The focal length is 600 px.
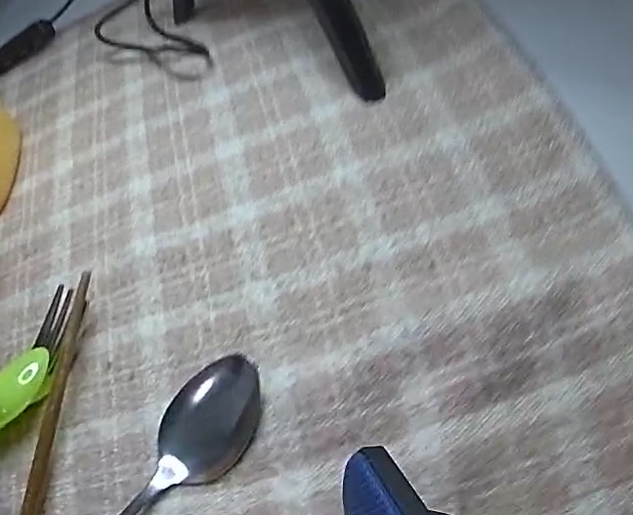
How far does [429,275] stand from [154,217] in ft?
0.425

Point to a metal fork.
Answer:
(52,320)

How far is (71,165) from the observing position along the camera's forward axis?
1.012ft

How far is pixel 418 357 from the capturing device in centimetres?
20.7

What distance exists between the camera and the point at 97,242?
0.274 metres

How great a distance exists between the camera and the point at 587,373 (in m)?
0.188

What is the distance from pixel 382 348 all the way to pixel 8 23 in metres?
0.421

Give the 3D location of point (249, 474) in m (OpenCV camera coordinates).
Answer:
(-0.021, 0.075, 0.200)

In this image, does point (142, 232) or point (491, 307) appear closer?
point (491, 307)

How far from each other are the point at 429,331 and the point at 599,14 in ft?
0.638

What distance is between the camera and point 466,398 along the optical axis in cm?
19.5

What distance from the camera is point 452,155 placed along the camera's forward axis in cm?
24.7

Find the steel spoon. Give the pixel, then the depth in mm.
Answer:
(166,475), 205 mm

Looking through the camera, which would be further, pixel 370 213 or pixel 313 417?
pixel 370 213

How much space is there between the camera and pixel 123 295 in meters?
0.254

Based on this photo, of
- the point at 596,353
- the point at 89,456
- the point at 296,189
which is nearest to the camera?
the point at 596,353

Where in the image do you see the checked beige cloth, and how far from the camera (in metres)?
(409, 250), 0.230 metres

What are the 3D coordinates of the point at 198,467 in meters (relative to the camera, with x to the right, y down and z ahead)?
(-0.040, 0.075, 0.203)

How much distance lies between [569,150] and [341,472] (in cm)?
15.4

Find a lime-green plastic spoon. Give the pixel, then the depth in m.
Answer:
[11, 396], 0.222 m

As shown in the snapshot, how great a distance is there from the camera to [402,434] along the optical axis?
0.641ft
